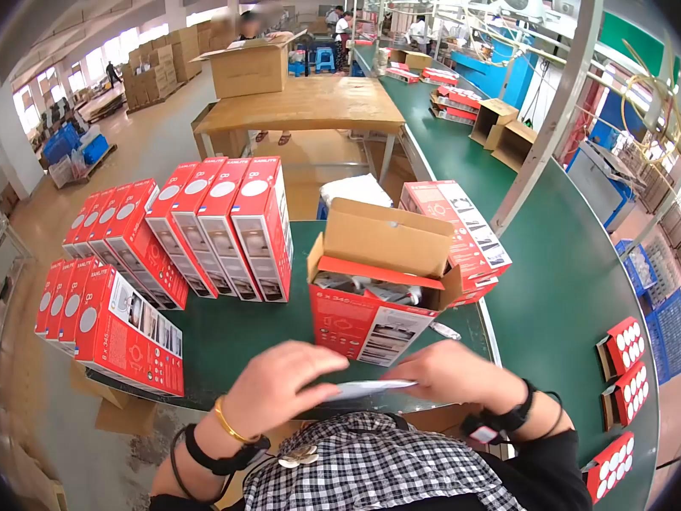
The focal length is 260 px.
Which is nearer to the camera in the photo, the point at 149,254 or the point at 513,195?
the point at 149,254

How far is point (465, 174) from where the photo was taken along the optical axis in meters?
1.389

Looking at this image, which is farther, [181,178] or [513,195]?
[513,195]

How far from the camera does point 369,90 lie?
1.636 meters

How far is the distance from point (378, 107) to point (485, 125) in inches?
26.21

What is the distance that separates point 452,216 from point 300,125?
1084mm

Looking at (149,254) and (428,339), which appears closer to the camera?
(149,254)

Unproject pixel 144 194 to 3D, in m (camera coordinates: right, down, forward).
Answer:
(-0.431, -0.134, 0.446)

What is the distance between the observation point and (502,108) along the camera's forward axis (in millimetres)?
1188

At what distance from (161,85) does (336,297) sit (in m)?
5.942

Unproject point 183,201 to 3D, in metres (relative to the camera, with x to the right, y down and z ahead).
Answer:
(-0.302, -0.104, 0.429)

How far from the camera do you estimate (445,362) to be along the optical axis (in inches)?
10.02

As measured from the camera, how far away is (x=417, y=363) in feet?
0.883

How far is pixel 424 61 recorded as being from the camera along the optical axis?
214.2 cm

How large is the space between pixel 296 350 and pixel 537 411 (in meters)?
0.310

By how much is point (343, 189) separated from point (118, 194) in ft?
3.228

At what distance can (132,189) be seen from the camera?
450 mm

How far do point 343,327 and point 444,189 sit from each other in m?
0.503

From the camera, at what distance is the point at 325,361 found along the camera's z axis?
0.251m

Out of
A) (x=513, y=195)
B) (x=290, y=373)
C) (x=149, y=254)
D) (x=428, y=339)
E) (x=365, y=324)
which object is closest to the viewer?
(x=290, y=373)

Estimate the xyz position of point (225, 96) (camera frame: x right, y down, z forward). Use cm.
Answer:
(-84.4, -117.8, 153.3)

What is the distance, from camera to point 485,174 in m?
1.321

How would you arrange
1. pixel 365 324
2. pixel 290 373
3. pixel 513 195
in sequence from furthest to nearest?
pixel 513 195 → pixel 365 324 → pixel 290 373
